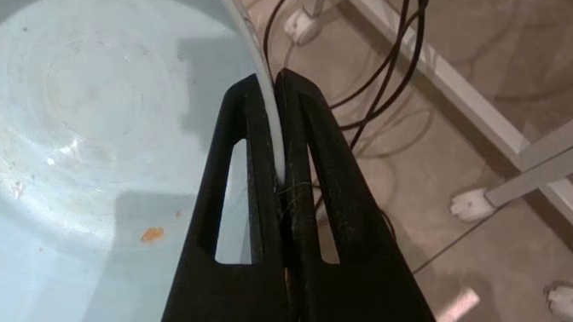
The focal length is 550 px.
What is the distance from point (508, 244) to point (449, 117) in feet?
0.606

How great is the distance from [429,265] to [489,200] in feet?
0.365

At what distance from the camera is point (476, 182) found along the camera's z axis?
0.776 meters

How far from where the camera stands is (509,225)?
2.509 feet

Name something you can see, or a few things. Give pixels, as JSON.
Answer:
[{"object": "dish", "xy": [3, 94]}]

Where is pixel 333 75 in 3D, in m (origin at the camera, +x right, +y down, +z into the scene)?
(0.066, -0.125, 0.807)

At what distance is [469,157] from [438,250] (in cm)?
13.8

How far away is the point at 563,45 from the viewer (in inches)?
33.50

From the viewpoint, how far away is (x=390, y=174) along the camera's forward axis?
770 millimetres

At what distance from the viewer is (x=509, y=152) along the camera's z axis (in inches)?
25.08

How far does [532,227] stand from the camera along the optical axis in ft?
2.524

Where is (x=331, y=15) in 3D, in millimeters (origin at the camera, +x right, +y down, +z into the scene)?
(65, -221, 831)

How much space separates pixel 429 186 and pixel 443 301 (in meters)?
0.146

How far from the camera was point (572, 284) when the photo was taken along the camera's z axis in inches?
29.86

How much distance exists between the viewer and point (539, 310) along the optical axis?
0.741 meters
